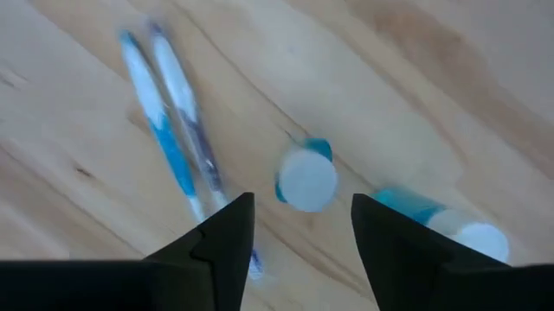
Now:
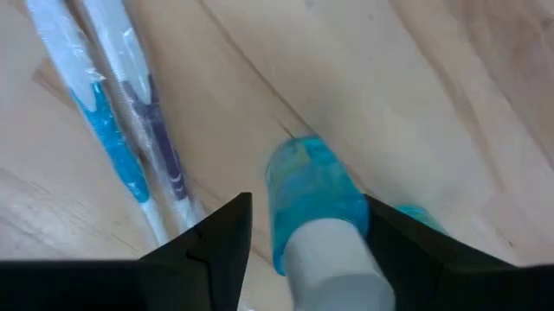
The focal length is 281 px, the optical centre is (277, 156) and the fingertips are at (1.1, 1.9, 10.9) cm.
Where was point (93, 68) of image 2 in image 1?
[162, 101]
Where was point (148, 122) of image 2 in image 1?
[195, 135]
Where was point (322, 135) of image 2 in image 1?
[315, 135]
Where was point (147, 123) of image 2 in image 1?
[195, 136]
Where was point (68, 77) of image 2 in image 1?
[148, 109]
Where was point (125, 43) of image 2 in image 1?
[181, 86]
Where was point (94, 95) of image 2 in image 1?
[162, 119]
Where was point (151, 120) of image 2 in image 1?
[197, 133]
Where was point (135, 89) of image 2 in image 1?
[187, 113]
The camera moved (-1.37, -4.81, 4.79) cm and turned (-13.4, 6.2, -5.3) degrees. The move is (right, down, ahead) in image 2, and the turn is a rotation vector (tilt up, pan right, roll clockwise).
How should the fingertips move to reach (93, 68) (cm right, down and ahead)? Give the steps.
Same point in image 1: (162, 101)
Lens distortion: small
Without the rotation = (162, 101) rotated by (13.4, -6.2, 5.3) degrees = (122, 9)
Disparity in y = 9 − 68 = -59 px
Pixels from centre = 9 − 156 = -147 px
Depth = (focal length × move down − pixels from centre × move ahead) / disparity = (281 × (-4.81) − (-147) × 4.79) / (-59) = (-1351.61 − (-704.13)) / (-59) = -647.48 / (-59) = 11.0 cm
Right of the camera = (x − centre x) × depth / focal length = (93 − 277) × 11.0 / 281 = -7.2 cm
Down from the camera = (y − centre y) × depth / focal length = (68 − 156) × 11.0 / 281 = -3.4 cm
From the fingertips = (right, down, depth) − fingertips = (-7.2, -3.4, 11.0) − (1.1, 1.9, 10.9) = (-8.3, -5.3, 0.1) cm
Between the fingers? no
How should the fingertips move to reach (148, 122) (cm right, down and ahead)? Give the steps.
Same point in image 1: (195, 135)
Lens distortion: small
Without the rotation = (195, 135) rotated by (13.4, -6.2, 5.3) degrees = (161, 54)
Disparity in y = 54 − 122 = -68 px
Pixels from centre = 54 − 156 = -102 px
Depth = (focal length × move down − pixels from centre × move ahead) / disparity = (281 × (-4.81) − (-102) × 4.79) / (-68) = (-1351.61 − (-488.58)) / (-68) = -863.03 / (-68) = 12.7 cm
Right of the camera = (x − centre x) × depth / focal length = (148 − 277) × 12.7 / 281 = -5.8 cm
Down from the camera = (y − centre y) × depth / focal length = (122 − 156) × 12.7 / 281 = -1.5 cm
From the fingertips = (right, down, depth) − fingertips = (-5.8, -1.5, 12.7) − (1.1, 1.9, 10.9) = (-6.9, -3.4, 1.8) cm
Between the fingers? no
